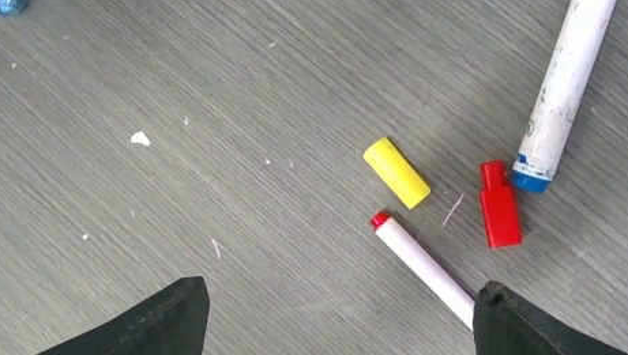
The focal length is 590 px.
> What's the camera's distance to point (334, 52)? Measure in centimeters. Leave out the unit.
25.4
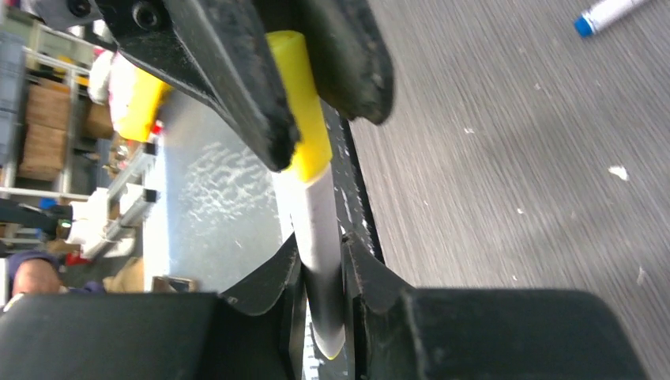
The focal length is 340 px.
> What's the camera's distance to point (443, 38)? Measure in centimeters. Leave out the unit.
31.7
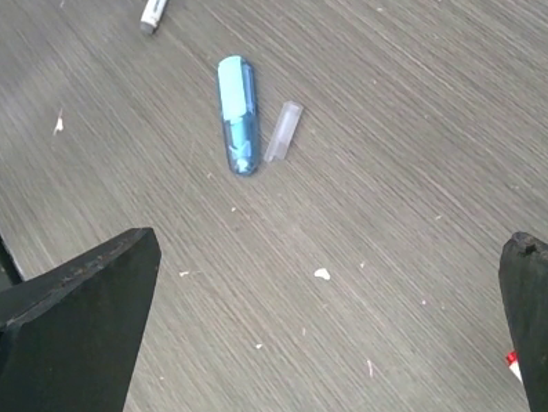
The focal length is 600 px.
> What's the camera's distance to point (80, 396)? Measure in centimeters. Leave out the unit.
11.3
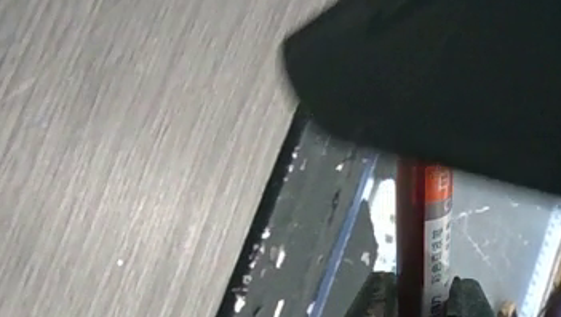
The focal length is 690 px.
> What's the camera's distance to point (354, 237)? Measure in centimeters. Leave out the unit.
34.4
